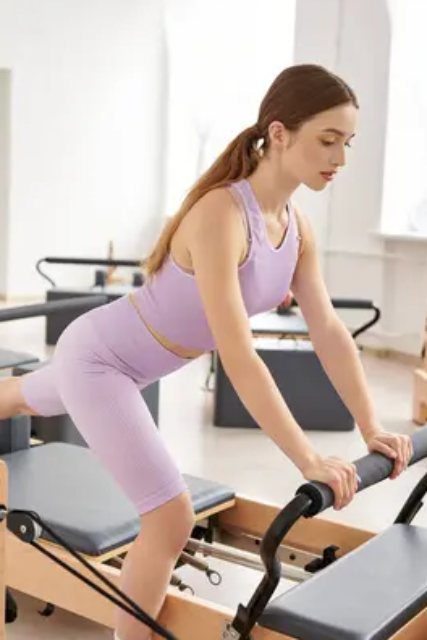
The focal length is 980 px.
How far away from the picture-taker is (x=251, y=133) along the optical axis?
1680mm

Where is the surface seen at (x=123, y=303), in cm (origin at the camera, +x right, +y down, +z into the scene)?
(-16, -3, 171)

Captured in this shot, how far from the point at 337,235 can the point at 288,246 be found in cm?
483

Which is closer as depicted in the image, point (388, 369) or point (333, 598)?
point (333, 598)

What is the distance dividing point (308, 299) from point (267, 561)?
20.8 inches

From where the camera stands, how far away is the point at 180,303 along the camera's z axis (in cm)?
164

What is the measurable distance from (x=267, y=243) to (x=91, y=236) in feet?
22.8

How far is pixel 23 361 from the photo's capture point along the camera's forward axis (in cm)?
366

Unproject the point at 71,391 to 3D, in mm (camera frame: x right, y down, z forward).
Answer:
(-244, 124, 1678)

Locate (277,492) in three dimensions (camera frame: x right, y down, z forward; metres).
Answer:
(0.21, 0.57, 3.27)

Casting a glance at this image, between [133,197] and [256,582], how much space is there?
6433 mm

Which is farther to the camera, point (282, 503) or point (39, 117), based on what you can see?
point (39, 117)

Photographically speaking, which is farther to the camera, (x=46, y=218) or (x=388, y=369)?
(x=46, y=218)

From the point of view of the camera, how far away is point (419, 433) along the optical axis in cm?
171

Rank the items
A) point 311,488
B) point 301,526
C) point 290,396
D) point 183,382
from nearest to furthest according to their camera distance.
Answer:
point 311,488, point 301,526, point 290,396, point 183,382

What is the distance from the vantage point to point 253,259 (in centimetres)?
161

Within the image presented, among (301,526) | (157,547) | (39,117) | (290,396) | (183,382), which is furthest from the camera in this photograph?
(39,117)

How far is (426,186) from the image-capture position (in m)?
6.09

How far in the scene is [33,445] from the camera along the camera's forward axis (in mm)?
2559

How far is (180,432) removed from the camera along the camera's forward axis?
4052 millimetres

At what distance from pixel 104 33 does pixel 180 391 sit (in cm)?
446

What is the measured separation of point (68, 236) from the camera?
8.36m

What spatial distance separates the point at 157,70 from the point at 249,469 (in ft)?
19.0
